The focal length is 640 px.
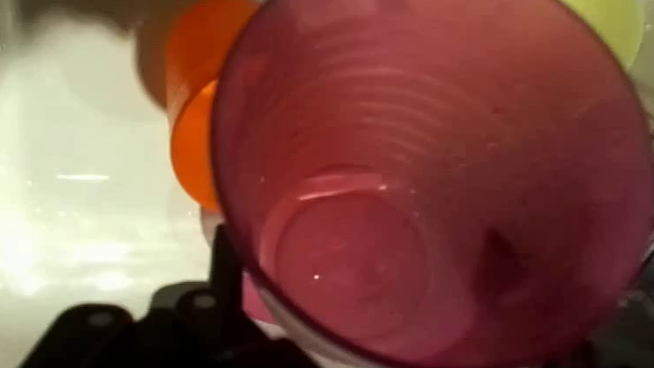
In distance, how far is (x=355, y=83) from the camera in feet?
0.497

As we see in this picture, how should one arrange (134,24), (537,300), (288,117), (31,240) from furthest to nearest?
(31,240) → (134,24) → (288,117) → (537,300)

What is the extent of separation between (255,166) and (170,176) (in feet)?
0.717

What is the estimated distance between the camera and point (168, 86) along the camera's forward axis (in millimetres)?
287

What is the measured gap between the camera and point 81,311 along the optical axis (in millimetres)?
111

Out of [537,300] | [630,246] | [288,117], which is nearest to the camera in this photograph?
[630,246]

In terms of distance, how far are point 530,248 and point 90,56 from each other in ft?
0.742

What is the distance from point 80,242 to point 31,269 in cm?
3.5

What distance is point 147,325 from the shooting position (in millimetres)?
119

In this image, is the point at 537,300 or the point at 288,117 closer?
the point at 537,300

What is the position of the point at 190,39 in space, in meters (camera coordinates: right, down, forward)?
(-0.060, -0.063, 0.277)

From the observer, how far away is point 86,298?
0.392 metres

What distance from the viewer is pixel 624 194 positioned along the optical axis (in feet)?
0.386

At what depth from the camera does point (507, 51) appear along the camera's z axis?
133 millimetres

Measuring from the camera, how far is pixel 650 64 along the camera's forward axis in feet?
1.218

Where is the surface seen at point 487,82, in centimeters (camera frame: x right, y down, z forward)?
(3.3, -2.1, 14.2)

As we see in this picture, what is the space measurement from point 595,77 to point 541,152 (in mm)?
23

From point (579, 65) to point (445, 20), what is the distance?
0.086ft

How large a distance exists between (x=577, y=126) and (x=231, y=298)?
74mm

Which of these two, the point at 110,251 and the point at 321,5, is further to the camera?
the point at 110,251

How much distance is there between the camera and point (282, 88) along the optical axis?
14.0 centimetres

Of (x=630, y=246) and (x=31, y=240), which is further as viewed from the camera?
(x=31, y=240)

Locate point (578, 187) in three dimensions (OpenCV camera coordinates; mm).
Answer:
(48, 1, 131)
